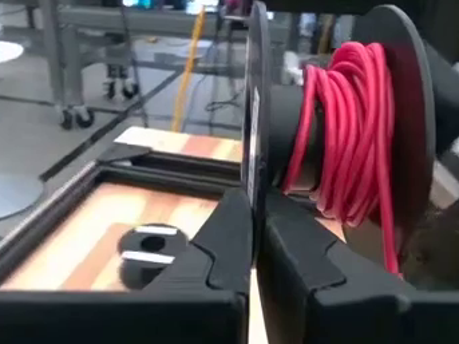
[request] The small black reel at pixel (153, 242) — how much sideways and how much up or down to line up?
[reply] left 6.2 cm / down 18.8 cm
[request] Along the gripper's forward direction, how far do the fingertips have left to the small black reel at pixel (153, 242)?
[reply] 26.2 cm
